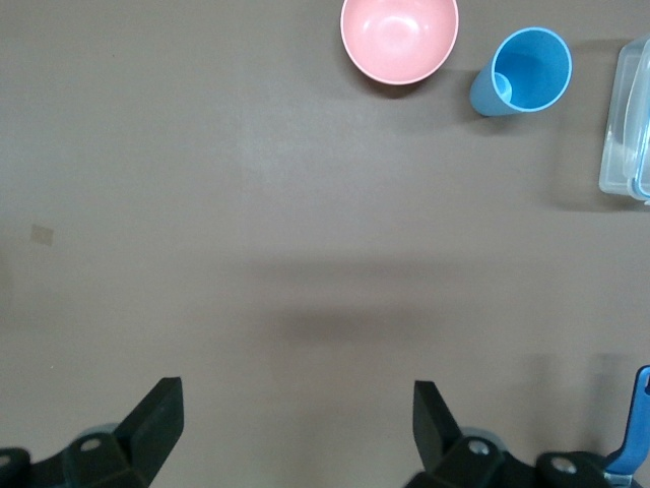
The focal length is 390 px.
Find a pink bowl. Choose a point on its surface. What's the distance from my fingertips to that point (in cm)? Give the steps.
Where the fingertips would meet: pixel (301, 388), depth ≈ 16.4 cm
Pink bowl: pixel (397, 40), depth ≈ 48.4 cm
Forward = object depth - fingertip depth = 48.4 - 16.4 = 32.0 cm
Right of the fingertips ≈ 9.7 cm
Down from the fingertips ≈ -31.4 cm
Distance = √(forward² + right² + down²) = √(32.0² + 9.7² + (-31.4)²) = 45.9 cm
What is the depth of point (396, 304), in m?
0.55
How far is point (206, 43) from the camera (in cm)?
49.9
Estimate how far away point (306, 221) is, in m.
0.53
